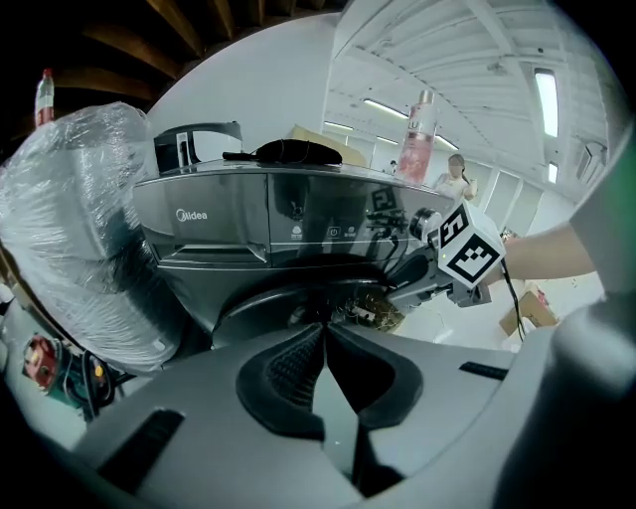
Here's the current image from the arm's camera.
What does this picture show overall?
A fisheye view from a gripper with dark jaws facing a dark household appliance in a white-walled room, with a person in the background.
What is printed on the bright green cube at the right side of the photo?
The cube is white rather than green, and it has black square marker patterns on it.
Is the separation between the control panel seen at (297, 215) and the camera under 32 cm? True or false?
true
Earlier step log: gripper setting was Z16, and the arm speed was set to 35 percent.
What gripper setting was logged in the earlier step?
Z16
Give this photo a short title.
Gripper Facing a Dark Appliance
